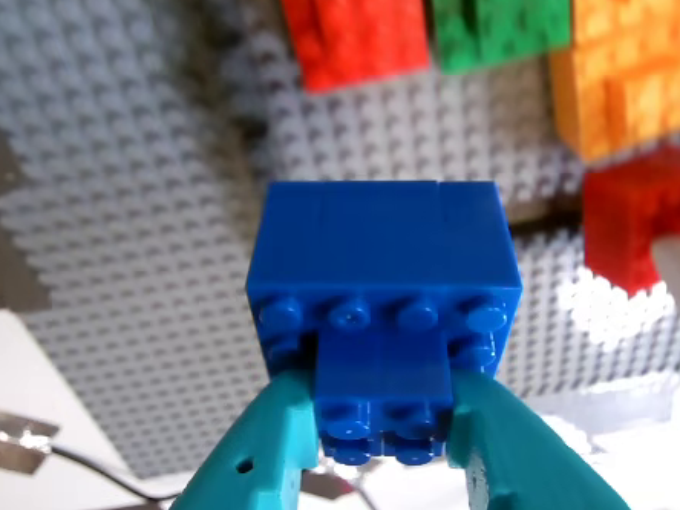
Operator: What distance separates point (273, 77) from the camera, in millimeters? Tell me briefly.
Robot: The estimated depth of point (273, 77) from the camera is 159 millimeters.
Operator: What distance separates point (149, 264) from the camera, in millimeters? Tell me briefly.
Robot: The estimated depth of point (149, 264) from the camera is 195 millimeters.
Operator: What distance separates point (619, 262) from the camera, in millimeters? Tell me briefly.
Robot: The estimated depth of point (619, 262) from the camera is 175 millimeters.
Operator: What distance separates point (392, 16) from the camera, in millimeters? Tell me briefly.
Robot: The estimated depth of point (392, 16) from the camera is 125 millimeters.
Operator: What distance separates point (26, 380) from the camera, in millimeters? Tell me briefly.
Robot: The estimated depth of point (26, 380) from the camera is 235 millimeters.
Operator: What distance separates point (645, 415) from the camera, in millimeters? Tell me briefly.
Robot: The estimated depth of point (645, 415) from the camera is 287 millimeters.
